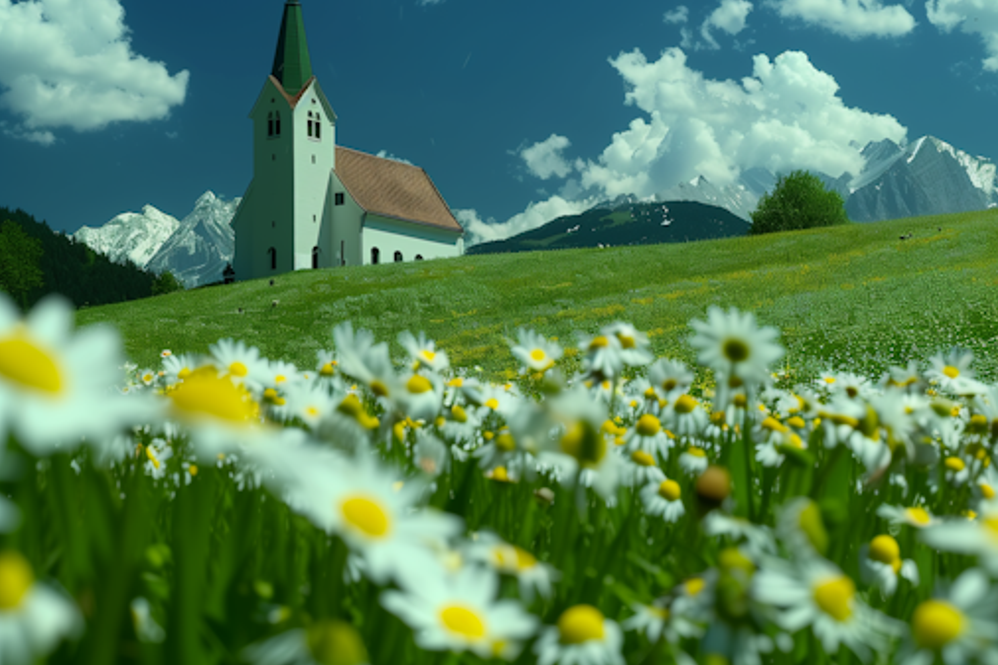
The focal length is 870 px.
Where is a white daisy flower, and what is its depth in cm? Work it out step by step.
Position in the image: (462, 612)
Endpoints: (381, 594), (533, 632)
Span in pixels = sqrt((533 - 381)^2 + (632 - 594)^2) = 157 px
Physical span ≈ 4.3 cm
Distance from the camera = focal length * physical span / span in pixels = 870 * 4.3 / 157 = 23.8 cm
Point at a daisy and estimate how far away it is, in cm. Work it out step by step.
Position in the image: (371, 514)
Endpoints: (302, 470), (432, 551)
Span in pixels = sqrt((432 - 302)^2 + (551 - 470)^2) = 153 px
Physical span ≈ 4.2 cm
Distance from the camera = focal length * physical span / span in pixels = 870 * 4.2 / 153 = 23.9 cm
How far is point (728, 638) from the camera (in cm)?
23.8
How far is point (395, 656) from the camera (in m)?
0.247
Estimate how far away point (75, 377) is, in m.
0.234
